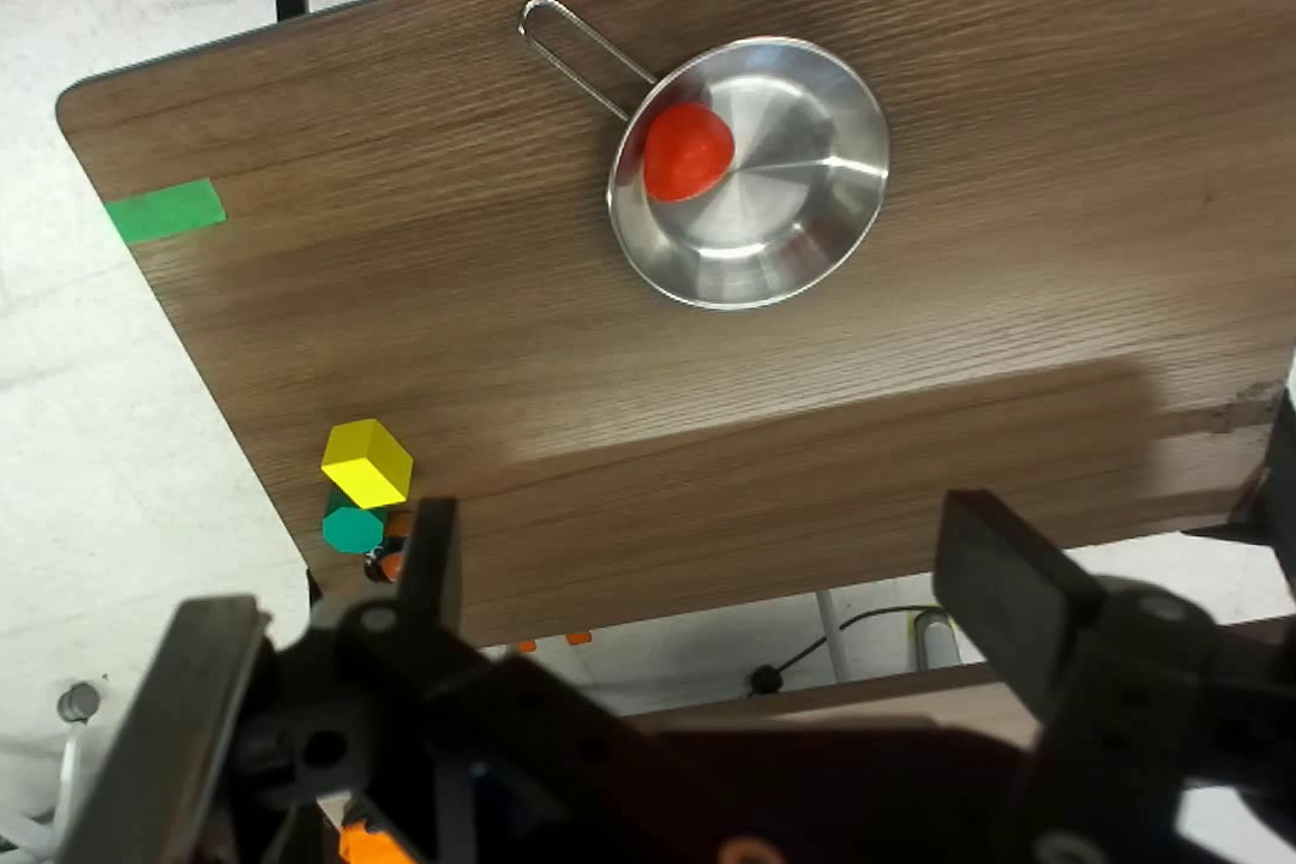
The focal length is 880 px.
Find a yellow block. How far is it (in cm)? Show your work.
Location: (366, 463)
Opposite edges: (333, 428), (403, 500)
Apparent span = sqrt((403 - 333)^2 + (500 - 428)^2) = 100 px
Physical span: about 6.2 cm
Distance = focal length * physical span / apparent span = 880 * 6.2 / 100 = 54.6 cm
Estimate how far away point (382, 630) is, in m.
0.111
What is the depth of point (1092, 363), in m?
0.513
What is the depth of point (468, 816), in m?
0.096
